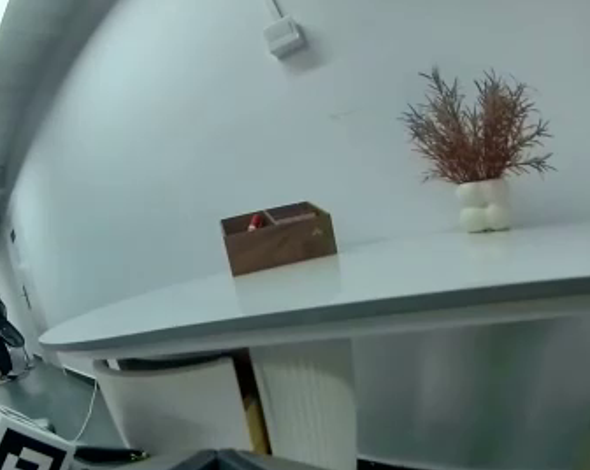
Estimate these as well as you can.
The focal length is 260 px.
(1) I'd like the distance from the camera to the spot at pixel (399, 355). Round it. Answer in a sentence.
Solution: The spot at pixel (399, 355) appears at a camera distance of 0.62 metres.
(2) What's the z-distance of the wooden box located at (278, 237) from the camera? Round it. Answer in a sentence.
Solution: The picture puts the wooden box located at (278, 237) at a depth of 0.48 metres.
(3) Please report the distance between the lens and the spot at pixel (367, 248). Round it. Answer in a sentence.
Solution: Looking through the camera, the spot at pixel (367, 248) is about 0.54 metres away.
